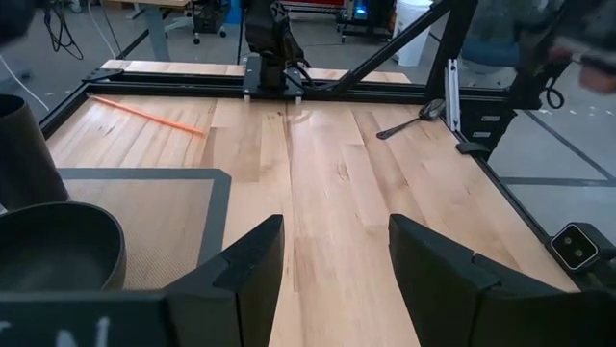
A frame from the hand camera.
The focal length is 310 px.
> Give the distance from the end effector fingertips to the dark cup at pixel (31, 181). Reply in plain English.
The gap is 16.0 in.
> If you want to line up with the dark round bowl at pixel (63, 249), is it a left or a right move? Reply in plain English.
Confirmed: left.
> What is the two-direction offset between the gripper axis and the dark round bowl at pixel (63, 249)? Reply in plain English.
It's 10.3 in left and 4.7 in down in the gripper's frame.
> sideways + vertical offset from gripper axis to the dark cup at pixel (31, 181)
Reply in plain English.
The sideways and vertical offset from the gripper's axis to the dark cup at pixel (31, 181) is 12.9 in left and 2.7 in down.
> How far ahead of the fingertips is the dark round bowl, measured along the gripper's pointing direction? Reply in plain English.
Around 6.7 in to go.
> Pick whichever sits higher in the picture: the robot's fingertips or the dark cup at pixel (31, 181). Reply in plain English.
In the picture, the dark cup at pixel (31, 181) appears higher than the robot's fingertips.
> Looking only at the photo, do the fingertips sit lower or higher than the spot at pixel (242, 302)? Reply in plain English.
In the photo, the fingertips appear higher than the spot at pixel (242, 302).
